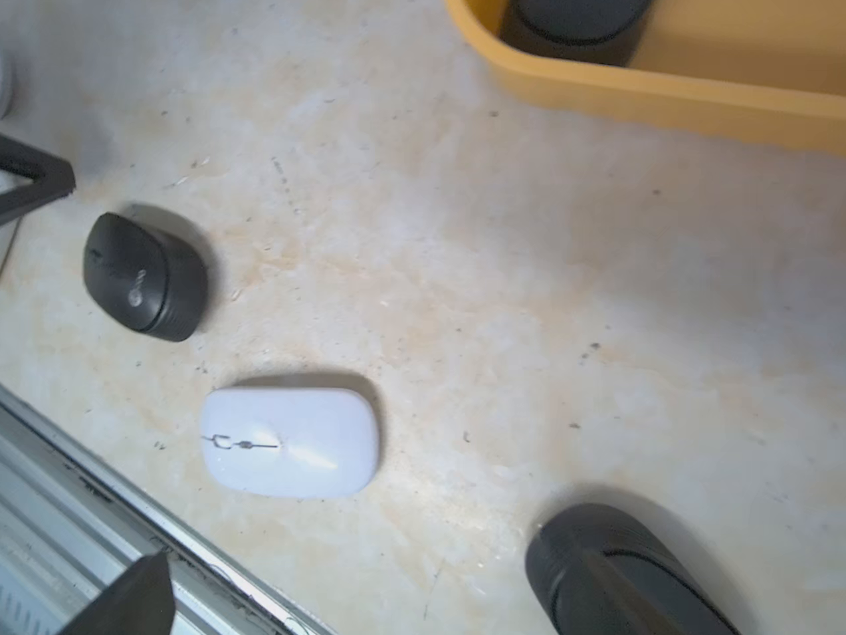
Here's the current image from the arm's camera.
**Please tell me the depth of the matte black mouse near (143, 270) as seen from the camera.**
About 251 millimeters from the camera.

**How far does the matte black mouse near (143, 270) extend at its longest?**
About 78 millimeters, I think.

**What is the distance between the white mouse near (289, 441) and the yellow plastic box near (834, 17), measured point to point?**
Around 286 millimeters.

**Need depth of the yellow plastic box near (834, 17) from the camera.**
Approximately 171 millimeters.

